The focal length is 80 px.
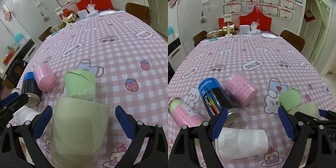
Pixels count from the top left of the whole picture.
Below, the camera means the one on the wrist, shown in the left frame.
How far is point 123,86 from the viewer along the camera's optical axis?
145mm

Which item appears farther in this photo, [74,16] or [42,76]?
[74,16]

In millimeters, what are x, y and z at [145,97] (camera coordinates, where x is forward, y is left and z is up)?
(115, -114, -25)

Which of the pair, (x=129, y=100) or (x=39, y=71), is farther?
(x=39, y=71)

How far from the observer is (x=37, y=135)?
62 millimetres

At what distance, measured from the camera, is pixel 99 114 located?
89 millimetres

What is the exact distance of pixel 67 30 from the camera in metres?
0.516

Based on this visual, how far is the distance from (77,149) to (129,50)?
0.242m

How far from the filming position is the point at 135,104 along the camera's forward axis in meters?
0.118

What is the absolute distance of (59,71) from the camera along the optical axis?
26.0cm

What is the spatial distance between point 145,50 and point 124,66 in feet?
0.312

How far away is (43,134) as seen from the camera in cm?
16.1

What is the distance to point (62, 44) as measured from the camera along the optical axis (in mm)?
380

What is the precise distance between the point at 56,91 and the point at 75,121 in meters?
0.152

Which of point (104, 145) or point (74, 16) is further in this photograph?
point (74, 16)

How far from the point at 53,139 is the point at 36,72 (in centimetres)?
19.8

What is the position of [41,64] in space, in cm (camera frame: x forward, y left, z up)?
(22.3, 13.6, 6.3)
